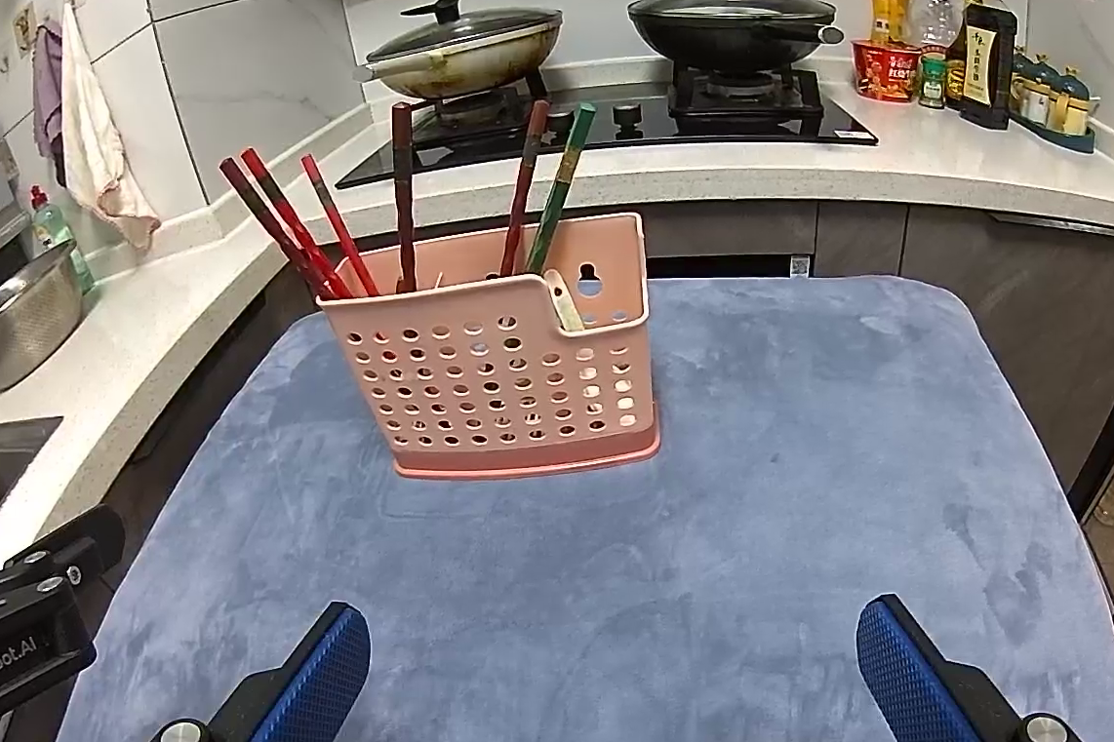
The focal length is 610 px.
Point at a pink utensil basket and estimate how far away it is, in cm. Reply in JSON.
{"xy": [473, 380], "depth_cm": 33.9}
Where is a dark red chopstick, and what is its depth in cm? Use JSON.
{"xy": [348, 244], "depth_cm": 33.7}
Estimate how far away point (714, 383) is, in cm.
43.8
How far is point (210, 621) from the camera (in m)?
0.325
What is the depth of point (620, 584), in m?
0.328
